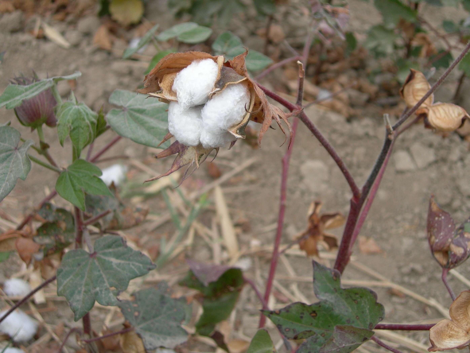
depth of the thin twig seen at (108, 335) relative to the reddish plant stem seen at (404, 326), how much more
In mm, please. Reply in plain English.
Depth-wise, the thin twig seen at (108, 335) exceeds the reddish plant stem seen at (404, 326) by 88 millimeters.
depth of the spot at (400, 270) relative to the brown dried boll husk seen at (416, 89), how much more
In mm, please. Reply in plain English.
Depth-wise, the spot at (400, 270) exceeds the brown dried boll husk seen at (416, 89) by 205 millimeters.
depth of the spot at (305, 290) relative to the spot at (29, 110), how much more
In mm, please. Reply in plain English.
Depth-wise, the spot at (305, 290) exceeds the spot at (29, 110) by 213 millimeters.
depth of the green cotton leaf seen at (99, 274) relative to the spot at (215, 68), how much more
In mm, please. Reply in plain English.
Depth-wise, the green cotton leaf seen at (99, 274) exceeds the spot at (215, 68) by 96 millimeters.
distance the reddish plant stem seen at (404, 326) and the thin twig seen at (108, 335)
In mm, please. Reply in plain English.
A straight line from the reddish plant stem seen at (404, 326) to the thin twig seen at (108, 335) would be 225 millimeters long.
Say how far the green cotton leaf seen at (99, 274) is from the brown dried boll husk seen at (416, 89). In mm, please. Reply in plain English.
In the real scene, the green cotton leaf seen at (99, 274) and the brown dried boll husk seen at (416, 89) are separated by 263 millimeters, point to point.
